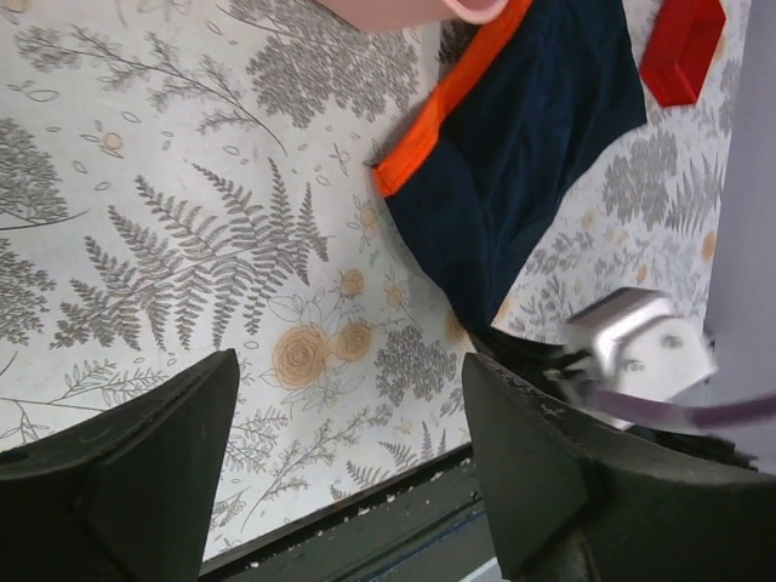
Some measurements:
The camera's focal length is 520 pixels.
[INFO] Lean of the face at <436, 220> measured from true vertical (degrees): 64 degrees
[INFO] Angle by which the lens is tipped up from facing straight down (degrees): 41 degrees
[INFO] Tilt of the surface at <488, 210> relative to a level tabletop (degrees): 17 degrees
